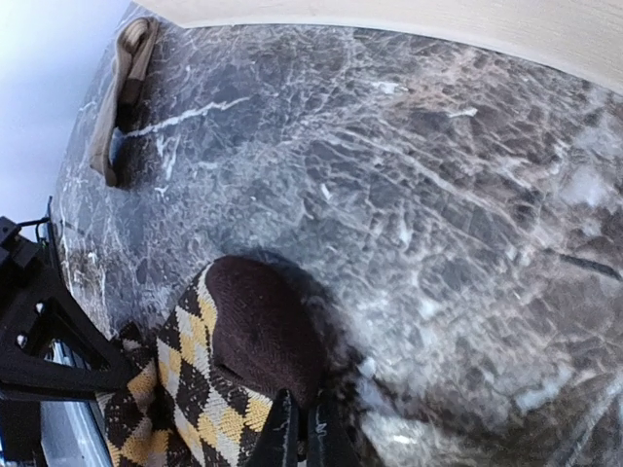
Find which of the tan sock near x=122, y=92 and the spot at pixel x=425, y=259 lies farther from the camera.
The tan sock near x=122, y=92.
How far away from the viewer does the spot at pixel x=423, y=290 sit (centimeters)?
Approx. 8.3 cm.
Tell me: the spot at pixel x=455, y=243 or the spot at pixel x=583, y=352, which is nearer the camera?
The spot at pixel x=583, y=352.
Tell me how far into the scene the spot at pixel x=286, y=159 sits, measured from the camera. Measure in centimeters.
Approx. 12.3 cm.
How much is the distance from the spot at pixel x=425, y=259 to the tan sock near x=122, y=92 (centimeters)?
Approx. 27.4 cm.
Which is farther away in this picture, the spot at pixel x=412, y=435 or the spot at pixel x=273, y=212?
The spot at pixel x=273, y=212.
Checking: how far is the spot at pixel x=412, y=435 from the spot at pixel x=583, y=352 (centimeters)?
Approx. 5.0 cm.
what is distance between the spot at pixel x=455, y=243 and the spot at pixel x=423, y=290
Measure in centimeters.
Approx. 1.5 cm.
